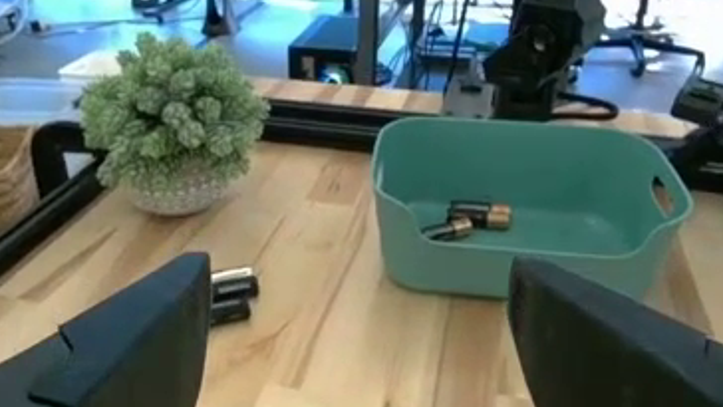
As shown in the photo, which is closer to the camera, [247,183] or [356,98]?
[247,183]

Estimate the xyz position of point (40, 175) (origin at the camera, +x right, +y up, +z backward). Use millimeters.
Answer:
(-320, 27, -614)

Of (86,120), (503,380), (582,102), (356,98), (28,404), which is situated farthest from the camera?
(356,98)

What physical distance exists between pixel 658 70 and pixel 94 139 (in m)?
3.25

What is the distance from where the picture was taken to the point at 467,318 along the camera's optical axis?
0.44 m

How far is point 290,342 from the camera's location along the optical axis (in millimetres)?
413

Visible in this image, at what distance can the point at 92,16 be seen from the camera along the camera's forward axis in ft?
13.04

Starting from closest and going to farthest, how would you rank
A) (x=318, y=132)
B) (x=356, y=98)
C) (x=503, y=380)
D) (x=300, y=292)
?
(x=503, y=380), (x=300, y=292), (x=318, y=132), (x=356, y=98)

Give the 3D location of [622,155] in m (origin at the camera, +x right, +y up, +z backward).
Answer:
(0.200, 0.037, -0.512)

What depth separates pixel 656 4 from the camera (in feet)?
11.89

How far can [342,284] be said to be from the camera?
46.7cm

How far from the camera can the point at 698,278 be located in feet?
1.59

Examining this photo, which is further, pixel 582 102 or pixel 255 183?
pixel 582 102

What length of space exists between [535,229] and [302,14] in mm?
3964

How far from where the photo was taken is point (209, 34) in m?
3.73

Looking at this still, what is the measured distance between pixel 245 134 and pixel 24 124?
1992 mm

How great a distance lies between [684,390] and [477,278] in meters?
0.38

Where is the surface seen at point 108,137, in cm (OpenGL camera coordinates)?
(-19.4, 5.0, -47.4)

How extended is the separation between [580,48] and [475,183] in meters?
0.15

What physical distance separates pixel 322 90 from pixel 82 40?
3.45m

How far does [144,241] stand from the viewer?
19.97 inches

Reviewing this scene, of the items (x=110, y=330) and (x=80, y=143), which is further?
(x=80, y=143)

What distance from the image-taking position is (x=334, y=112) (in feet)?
2.31
